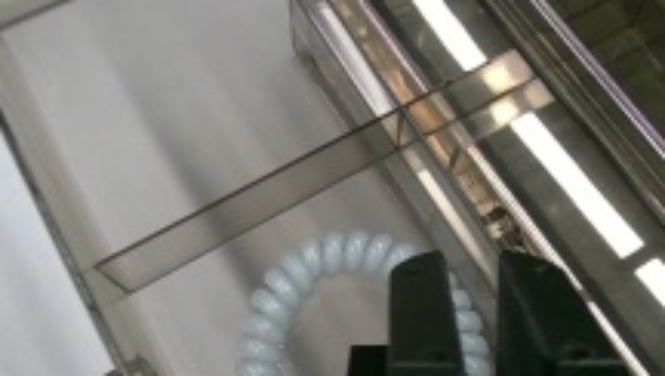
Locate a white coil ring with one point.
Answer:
(278, 352)

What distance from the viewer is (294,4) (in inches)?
9.81

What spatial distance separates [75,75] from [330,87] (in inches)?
3.40

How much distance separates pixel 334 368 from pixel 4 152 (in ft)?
0.415

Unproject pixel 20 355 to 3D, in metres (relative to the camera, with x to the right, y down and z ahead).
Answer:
(-0.089, 0.049, 0.201)

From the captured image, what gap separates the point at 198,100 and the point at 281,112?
28 mm

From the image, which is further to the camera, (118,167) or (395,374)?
(118,167)

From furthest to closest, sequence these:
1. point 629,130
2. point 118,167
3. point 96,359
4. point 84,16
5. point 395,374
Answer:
point 84,16 → point 118,167 → point 96,359 → point 629,130 → point 395,374

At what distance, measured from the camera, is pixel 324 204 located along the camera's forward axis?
0.221 meters

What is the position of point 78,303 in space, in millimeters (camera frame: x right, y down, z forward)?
(-75, 35, 208)

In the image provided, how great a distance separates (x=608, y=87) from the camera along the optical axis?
0.368 ft

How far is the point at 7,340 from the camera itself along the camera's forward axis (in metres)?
0.203

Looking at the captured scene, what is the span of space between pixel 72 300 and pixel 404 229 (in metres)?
0.103

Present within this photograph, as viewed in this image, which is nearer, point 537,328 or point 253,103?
point 537,328

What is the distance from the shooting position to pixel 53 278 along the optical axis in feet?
0.693

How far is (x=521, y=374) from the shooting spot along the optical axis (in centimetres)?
8.1

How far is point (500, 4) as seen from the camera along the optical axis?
0.412 ft

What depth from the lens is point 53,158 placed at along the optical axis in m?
0.228
